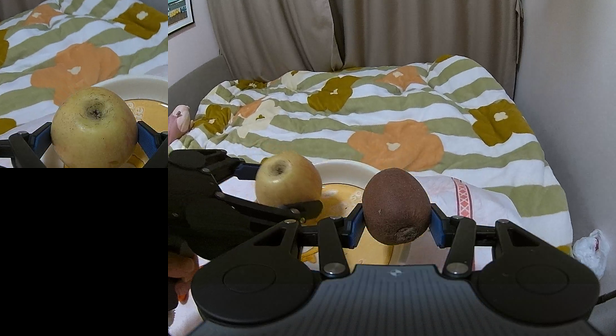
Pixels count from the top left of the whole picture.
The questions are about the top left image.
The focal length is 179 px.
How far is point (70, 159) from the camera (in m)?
0.12
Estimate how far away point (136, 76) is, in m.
0.22
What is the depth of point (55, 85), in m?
0.52
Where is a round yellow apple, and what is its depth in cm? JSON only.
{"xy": [94, 130], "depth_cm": 11.1}
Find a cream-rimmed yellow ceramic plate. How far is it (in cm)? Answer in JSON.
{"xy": [148, 87], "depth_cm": 21.4}
